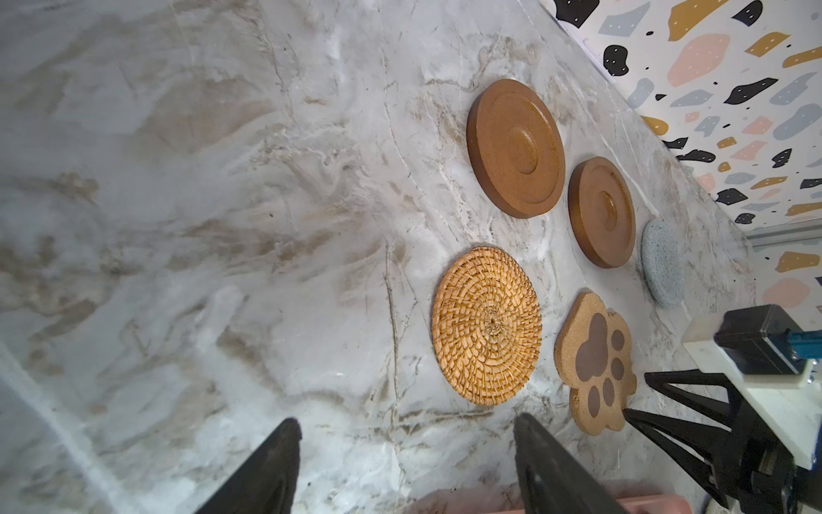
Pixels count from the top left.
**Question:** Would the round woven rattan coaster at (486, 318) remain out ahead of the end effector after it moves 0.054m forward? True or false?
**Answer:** true

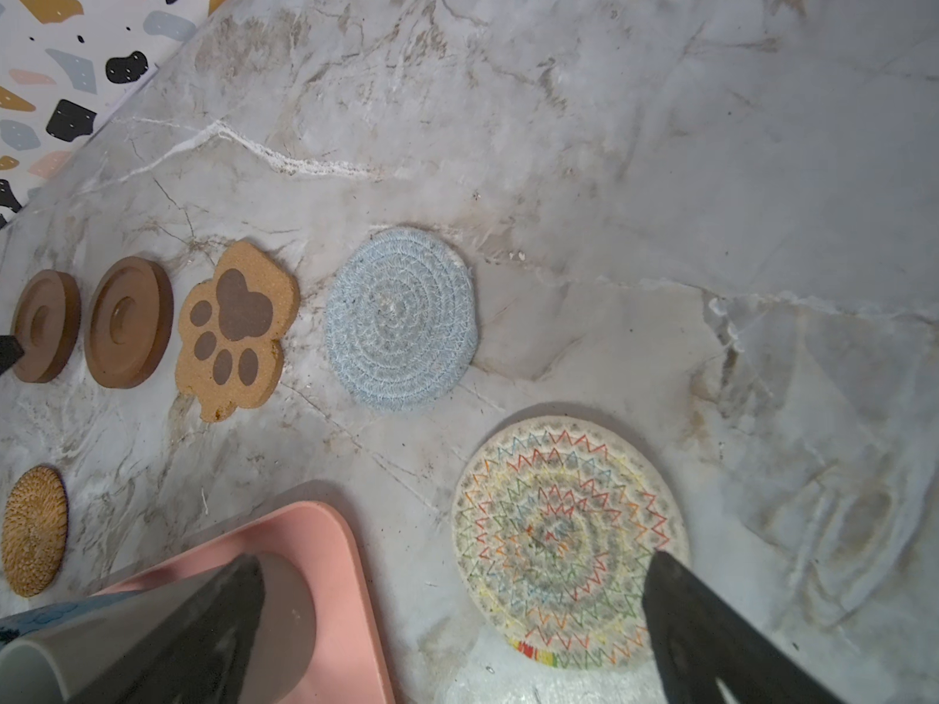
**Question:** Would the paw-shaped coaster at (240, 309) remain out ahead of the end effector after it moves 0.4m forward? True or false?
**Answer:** false

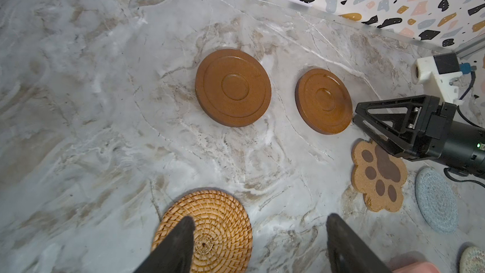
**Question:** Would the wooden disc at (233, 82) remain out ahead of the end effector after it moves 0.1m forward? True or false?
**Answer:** true

